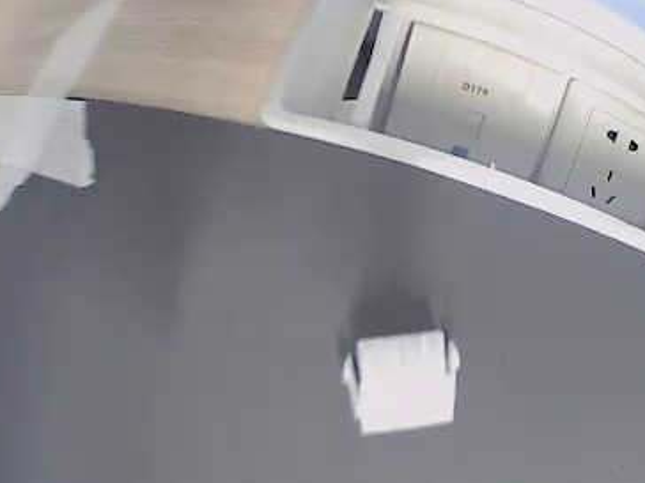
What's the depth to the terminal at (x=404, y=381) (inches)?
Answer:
About 5.1 in.
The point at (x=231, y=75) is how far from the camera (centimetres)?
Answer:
About 15.1 cm.
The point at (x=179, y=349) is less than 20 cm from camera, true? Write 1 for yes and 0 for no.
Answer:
1
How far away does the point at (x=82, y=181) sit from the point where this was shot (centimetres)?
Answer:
About 14.7 cm.
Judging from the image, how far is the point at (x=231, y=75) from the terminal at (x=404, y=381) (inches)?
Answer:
About 4.2 in.
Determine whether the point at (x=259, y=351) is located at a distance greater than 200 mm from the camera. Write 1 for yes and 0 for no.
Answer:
0
